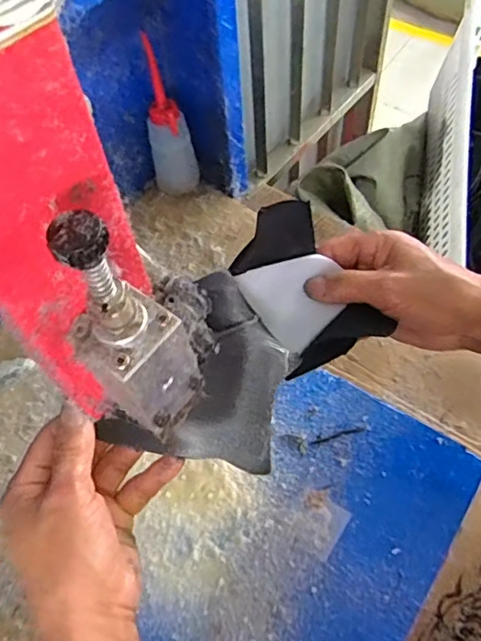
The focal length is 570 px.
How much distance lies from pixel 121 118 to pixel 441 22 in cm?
169.8

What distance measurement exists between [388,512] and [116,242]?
36.5cm

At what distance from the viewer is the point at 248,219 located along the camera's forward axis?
67.0 cm

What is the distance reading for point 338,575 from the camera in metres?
0.461

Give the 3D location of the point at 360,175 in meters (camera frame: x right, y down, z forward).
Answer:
(0.177, -0.213, 0.838)

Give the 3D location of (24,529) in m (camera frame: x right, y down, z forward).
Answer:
(-0.113, 0.109, 0.297)

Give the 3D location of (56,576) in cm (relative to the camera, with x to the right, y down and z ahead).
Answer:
(-9.2, 12.8, 28.5)

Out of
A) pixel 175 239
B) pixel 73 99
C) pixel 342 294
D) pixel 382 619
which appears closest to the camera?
pixel 73 99

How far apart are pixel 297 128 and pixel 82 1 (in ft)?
2.244

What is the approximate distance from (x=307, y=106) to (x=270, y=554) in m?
0.881

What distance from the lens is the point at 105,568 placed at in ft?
0.959

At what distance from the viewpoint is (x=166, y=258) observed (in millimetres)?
647

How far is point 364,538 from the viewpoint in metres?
0.475

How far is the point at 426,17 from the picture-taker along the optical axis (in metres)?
1.907

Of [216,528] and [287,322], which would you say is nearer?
[287,322]

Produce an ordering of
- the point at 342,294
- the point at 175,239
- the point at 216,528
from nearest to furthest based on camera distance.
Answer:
the point at 342,294 → the point at 216,528 → the point at 175,239

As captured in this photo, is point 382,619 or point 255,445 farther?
point 382,619

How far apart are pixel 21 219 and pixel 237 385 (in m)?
0.214

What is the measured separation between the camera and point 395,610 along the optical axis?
0.446m

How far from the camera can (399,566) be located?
46.1 cm

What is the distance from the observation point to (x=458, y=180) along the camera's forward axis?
28.53 inches

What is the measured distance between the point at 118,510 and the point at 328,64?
91.1 cm
